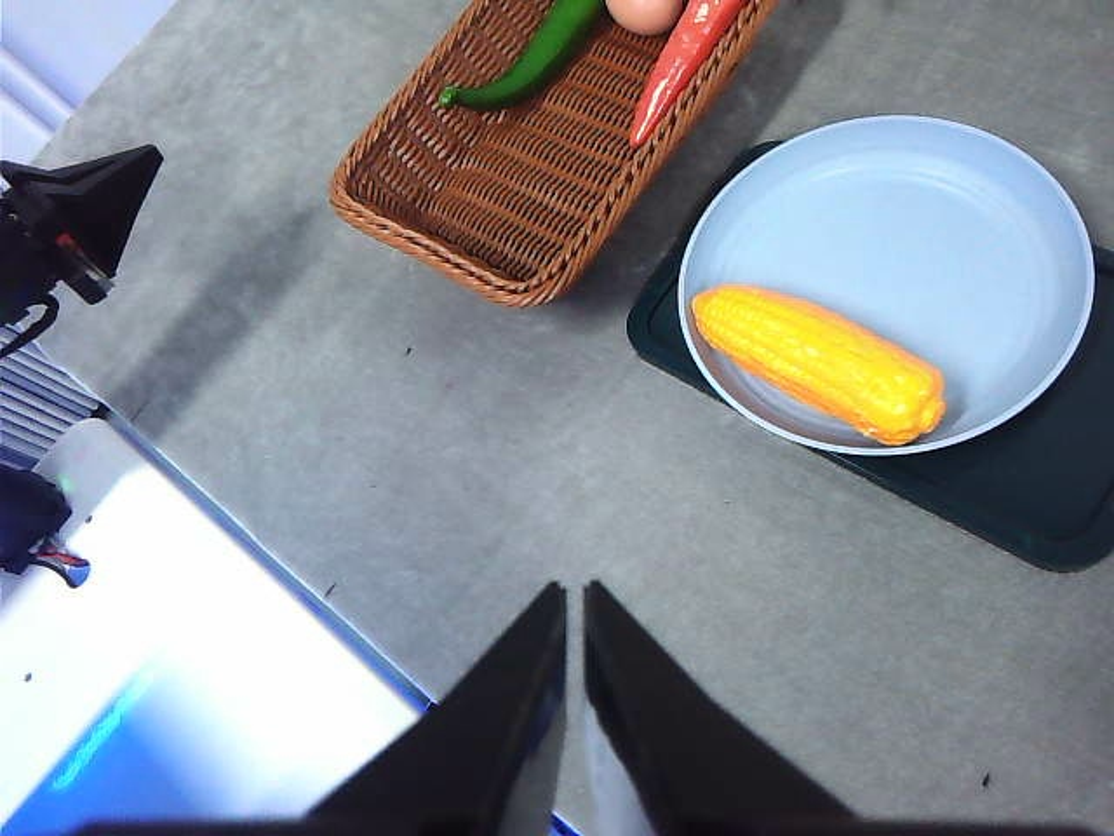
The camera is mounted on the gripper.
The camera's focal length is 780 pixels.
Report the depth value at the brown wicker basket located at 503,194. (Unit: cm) About 53.8 centimetres.
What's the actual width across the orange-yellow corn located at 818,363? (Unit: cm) About 4.7 centimetres.
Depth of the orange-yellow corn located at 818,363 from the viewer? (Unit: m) About 0.380 metres.
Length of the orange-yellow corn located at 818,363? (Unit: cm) About 13.7 centimetres.
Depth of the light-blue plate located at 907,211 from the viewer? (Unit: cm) About 43.8 centimetres.
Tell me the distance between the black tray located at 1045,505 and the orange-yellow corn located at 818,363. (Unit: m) About 0.121 metres.
